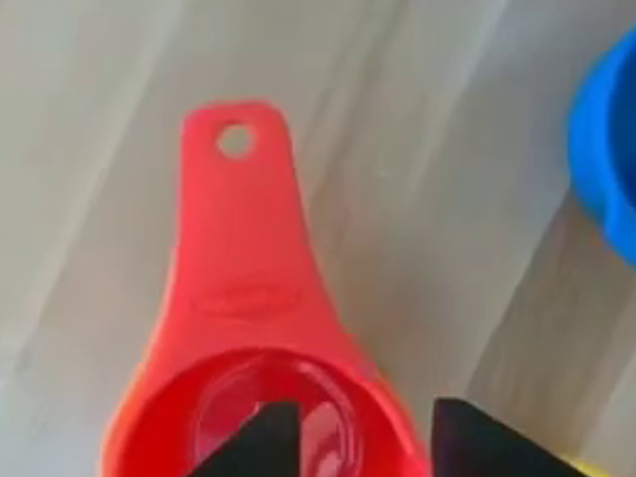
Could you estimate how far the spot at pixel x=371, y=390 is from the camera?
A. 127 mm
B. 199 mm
B
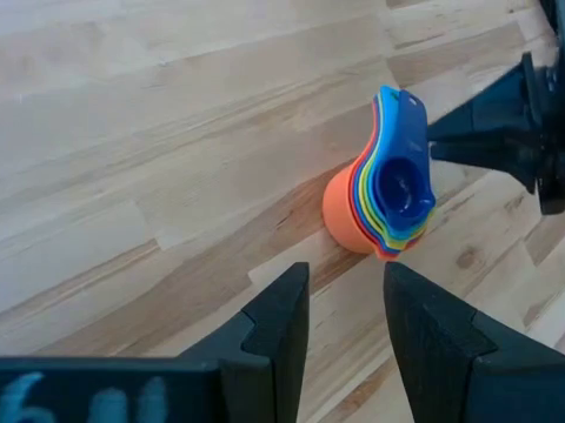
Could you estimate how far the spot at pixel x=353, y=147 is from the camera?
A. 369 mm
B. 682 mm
A
